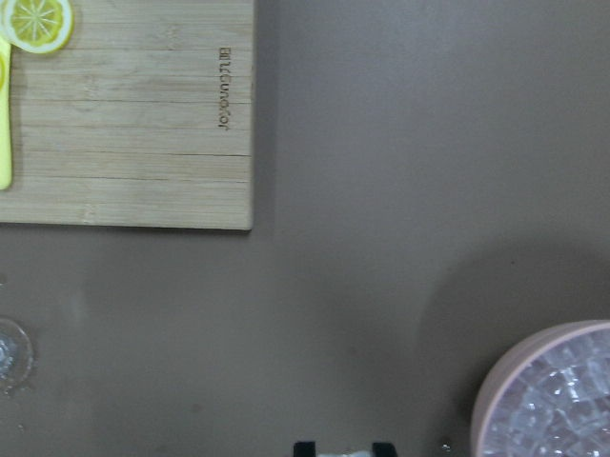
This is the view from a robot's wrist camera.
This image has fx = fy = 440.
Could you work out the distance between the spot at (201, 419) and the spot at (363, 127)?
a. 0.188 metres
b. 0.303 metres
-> b. 0.303 metres
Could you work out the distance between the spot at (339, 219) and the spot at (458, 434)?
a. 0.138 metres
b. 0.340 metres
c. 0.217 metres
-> c. 0.217 metres
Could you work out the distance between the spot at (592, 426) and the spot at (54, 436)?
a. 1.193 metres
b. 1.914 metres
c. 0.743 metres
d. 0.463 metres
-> d. 0.463 metres
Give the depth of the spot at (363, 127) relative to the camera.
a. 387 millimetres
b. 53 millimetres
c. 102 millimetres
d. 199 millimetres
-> a. 387 millimetres
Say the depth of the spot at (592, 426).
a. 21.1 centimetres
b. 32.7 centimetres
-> b. 32.7 centimetres
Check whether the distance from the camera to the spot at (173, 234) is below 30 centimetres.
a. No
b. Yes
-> a. No
